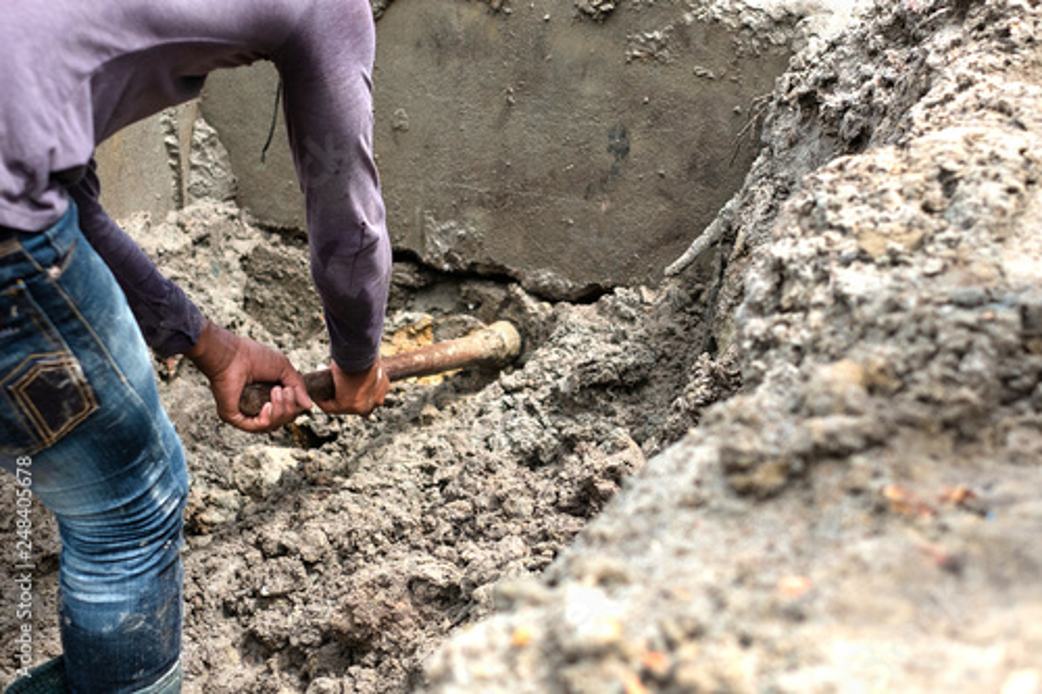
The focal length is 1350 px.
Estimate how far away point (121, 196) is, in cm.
202.4
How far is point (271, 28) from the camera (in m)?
1.238
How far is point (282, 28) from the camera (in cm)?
124.2
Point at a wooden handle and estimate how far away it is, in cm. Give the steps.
Position in the image: (411, 363)
Opposite edges: (240, 403), (519, 338)
Size in pixels = sqrt((519 - 240)^2 + (403 - 338)^2) = 286 px
Physical size ≈ 40.0 cm
Depth = focal length * physical size / size in pixels = 1350 * 40.0 / 286 = 188.8 cm
